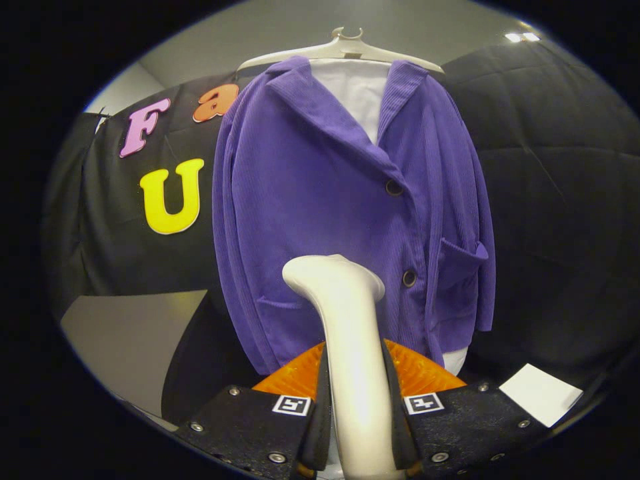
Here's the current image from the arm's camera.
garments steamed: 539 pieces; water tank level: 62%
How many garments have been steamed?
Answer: 539 pieces
Which of these is closer to the viewer: the white inner garment at [355, 93] or the garment steamer at [350, 346]? Tell me briefly.
Answer: Looks like the garment steamer.
From the camera, how far is point [231, 181]? Tell me briefly.
Answer: It's about 249 millimeters away.
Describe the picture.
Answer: A gripper holds a white handheld object in front of a purple corduroy jacket on a white hanger, with colorful letters on black cloth to the left.
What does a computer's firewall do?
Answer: It monitors network traffic and blocks connections that its rules don't allow.
How far does point [281, 218] lie from the point of view of this shot? Tell me briefly.
Answer: Around 250 millimeters.
Give me the range from the camera to the purple corduroy jacket at [330, 201]. Tell me briefly.
Answer: It's 252 millimeters away.
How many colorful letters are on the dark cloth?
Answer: Three letters
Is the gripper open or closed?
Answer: The gripper is closed around a white handle-like object.
